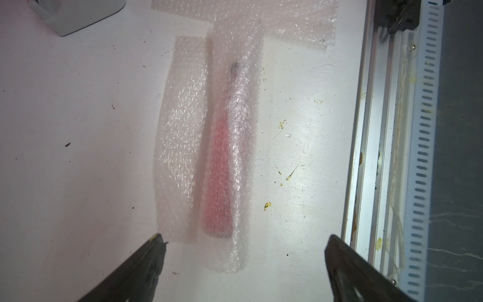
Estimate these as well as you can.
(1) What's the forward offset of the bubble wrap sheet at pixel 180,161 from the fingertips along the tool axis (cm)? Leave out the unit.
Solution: 15.7
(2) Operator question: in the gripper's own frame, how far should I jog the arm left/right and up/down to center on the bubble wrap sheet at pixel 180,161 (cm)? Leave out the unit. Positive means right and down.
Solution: [-9.3, 4.3]
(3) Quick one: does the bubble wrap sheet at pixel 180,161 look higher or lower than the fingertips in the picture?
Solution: higher
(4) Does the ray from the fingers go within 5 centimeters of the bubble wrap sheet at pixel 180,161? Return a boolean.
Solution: false
